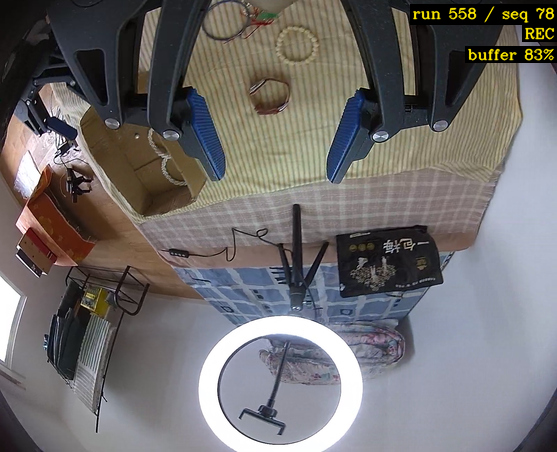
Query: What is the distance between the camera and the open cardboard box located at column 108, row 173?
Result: Depth: 12.5 inches.
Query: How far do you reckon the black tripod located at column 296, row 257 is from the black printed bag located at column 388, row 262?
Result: Just about 7.8 inches.
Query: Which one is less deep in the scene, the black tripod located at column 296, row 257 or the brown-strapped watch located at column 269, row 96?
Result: The brown-strapped watch sits closer.
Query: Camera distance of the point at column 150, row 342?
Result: About 61.5 inches from the camera.
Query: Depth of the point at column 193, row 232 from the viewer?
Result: Approximately 20.8 inches.
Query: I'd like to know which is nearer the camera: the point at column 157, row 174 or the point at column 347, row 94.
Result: The point at column 347, row 94 is in front.
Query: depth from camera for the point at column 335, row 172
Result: It's about 4.1 inches away.
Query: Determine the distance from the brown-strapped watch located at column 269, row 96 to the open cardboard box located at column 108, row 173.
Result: ~13.4 inches
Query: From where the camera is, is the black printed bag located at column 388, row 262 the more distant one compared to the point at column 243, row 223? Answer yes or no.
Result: no
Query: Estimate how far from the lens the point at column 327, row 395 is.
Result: 42.3 inches.
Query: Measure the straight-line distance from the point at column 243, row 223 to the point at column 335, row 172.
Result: It comes to 15.5 inches.
